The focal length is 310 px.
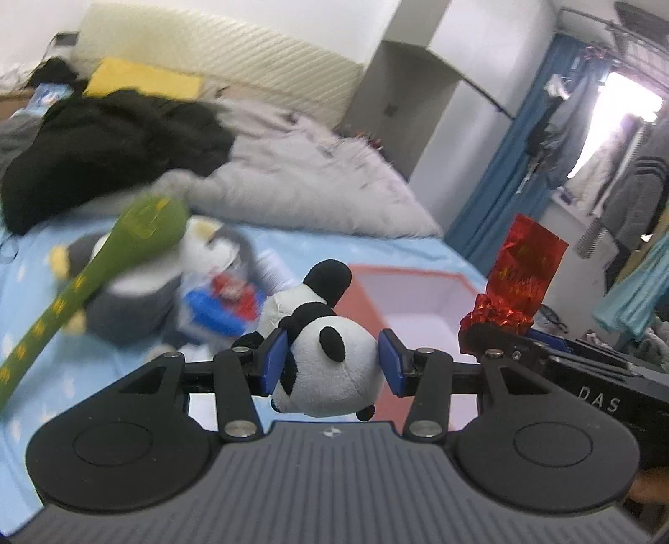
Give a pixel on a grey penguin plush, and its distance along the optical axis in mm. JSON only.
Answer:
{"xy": [151, 285], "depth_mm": 341}

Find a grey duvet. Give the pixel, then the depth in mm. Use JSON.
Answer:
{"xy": [317, 179], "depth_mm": 783}

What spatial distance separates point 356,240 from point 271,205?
255 mm

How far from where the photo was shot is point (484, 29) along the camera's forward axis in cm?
135.8

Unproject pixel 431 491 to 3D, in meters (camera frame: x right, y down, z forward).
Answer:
(0.017, 0.039, 0.041)

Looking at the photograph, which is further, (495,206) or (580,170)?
(495,206)

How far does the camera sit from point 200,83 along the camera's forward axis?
4.587ft

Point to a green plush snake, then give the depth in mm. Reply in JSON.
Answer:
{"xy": [104, 250], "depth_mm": 297}

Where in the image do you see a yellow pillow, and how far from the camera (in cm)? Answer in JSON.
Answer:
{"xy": [141, 79], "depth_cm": 116.2}

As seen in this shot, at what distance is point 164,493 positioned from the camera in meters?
0.037

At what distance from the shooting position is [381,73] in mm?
1847

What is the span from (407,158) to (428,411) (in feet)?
7.037

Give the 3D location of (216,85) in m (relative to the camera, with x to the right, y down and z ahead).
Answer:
(-0.667, -1.011, 1.491)

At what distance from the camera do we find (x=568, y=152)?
111.6cm

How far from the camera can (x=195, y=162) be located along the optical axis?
60.2cm

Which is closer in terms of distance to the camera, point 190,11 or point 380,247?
point 380,247

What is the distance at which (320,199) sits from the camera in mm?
733

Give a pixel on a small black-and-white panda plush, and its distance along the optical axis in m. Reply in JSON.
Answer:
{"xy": [330, 364], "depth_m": 0.131}

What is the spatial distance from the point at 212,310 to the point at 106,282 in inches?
5.50

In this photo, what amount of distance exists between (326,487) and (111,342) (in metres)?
0.380

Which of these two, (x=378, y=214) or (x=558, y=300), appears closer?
(x=378, y=214)

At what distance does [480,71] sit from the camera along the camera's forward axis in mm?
1567

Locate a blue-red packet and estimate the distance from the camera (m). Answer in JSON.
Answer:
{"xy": [225, 301], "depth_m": 0.391}
